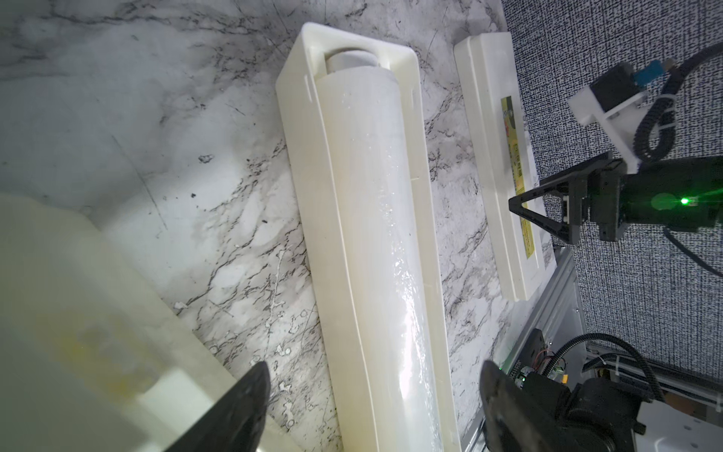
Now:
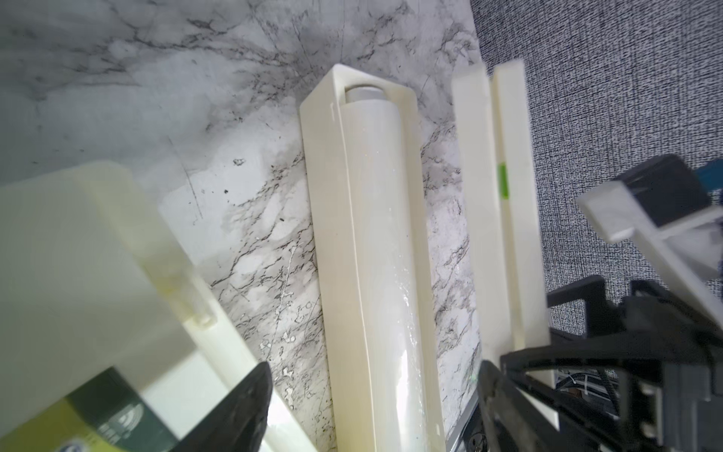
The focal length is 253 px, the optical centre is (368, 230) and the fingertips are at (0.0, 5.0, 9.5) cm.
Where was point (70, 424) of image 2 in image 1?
out of view
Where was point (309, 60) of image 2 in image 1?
[284, 23]
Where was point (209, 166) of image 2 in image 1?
[169, 167]
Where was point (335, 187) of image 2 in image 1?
[319, 182]
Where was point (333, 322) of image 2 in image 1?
[332, 330]
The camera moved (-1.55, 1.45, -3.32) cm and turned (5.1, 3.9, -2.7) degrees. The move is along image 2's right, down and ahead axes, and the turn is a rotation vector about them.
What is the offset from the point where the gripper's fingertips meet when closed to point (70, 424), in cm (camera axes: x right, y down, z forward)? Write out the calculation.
Same point in image 1: out of view, so can't triangulate
Estimated depth ≈ 8.2 cm
Right of the camera ≈ -9.7 cm
Down from the camera ≈ 5.9 cm
From the fingertips = (right, down, depth) − fingertips = (-9.7, 5.9, 8.2) − (0.0, 5.0, 9.5) = (-9.7, 0.9, -1.3) cm
Between the fingers? no
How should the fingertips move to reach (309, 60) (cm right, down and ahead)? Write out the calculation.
Same point in image 1: (284, 23)
Lens distortion: small
With the camera's turn undone = (284, 23) rotated by (-5.1, -3.9, 2.7) degrees = (280, 50)
Parallax in x = 280 − 309 = -29 px
Pixels from centre = 280 − 368 = -88 px
Depth = (focal length × move right − pixels from centre × move ahead) ÷ parallax = (253 × (-1.55) − (-88) × (-3.32)) ÷ (-29) = (-392.15 − 292.16) ÷ (-29) = -684.31 ÷ (-29) = 23.6 cm
Right of the camera ≈ -5.5 cm
Down from the camera ≈ -14.9 cm
From the fingertips = (right, down, depth) − fingertips = (-5.5, -14.9, 23.6) − (0.0, 5.0, 9.5) = (-5.5, -19.9, 14.1) cm
Between the fingers? no
